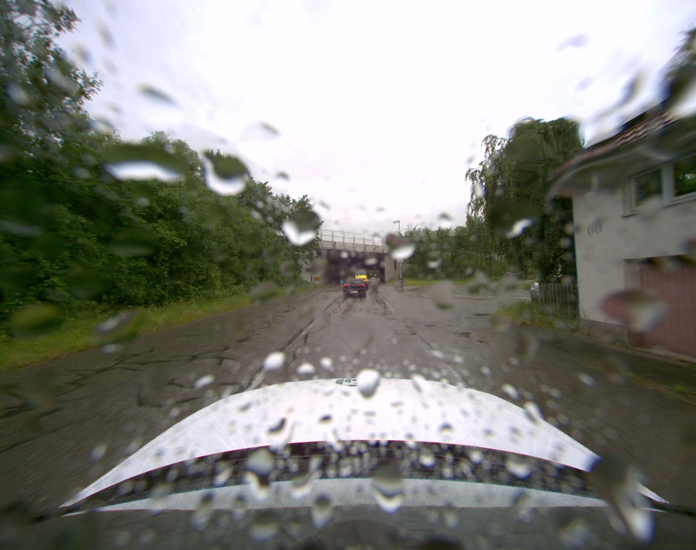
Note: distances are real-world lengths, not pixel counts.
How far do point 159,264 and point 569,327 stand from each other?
51.7ft

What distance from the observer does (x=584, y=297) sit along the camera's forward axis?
22.9 ft

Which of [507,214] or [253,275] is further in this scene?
[253,275]

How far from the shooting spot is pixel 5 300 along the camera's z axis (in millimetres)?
7516

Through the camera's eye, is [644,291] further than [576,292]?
No

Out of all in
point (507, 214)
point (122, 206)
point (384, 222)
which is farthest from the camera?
point (384, 222)

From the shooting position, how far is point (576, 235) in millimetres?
7114

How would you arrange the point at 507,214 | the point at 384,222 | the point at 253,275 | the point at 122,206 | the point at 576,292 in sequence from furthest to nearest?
the point at 384,222 → the point at 253,275 → the point at 122,206 → the point at 507,214 → the point at 576,292

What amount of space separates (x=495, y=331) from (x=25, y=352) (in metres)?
10.1

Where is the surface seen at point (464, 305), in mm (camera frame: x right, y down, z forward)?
(5675, 1488, 13008)

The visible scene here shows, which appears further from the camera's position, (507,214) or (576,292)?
(507,214)

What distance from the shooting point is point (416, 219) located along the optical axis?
2676 cm

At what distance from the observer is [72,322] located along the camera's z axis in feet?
26.0

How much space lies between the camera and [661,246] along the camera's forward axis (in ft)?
16.8

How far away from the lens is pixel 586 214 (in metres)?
6.79

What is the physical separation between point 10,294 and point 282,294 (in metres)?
17.4

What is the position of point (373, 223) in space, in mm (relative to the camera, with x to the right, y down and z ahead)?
(2613, -5173, 27331)

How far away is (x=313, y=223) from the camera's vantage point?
4436 centimetres

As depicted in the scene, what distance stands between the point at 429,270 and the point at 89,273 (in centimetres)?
5702

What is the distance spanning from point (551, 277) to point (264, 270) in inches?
806

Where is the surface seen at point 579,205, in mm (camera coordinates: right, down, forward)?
(6114, -1805, 6997)

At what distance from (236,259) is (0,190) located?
11.9 m

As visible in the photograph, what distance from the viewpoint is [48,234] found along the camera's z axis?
310 inches
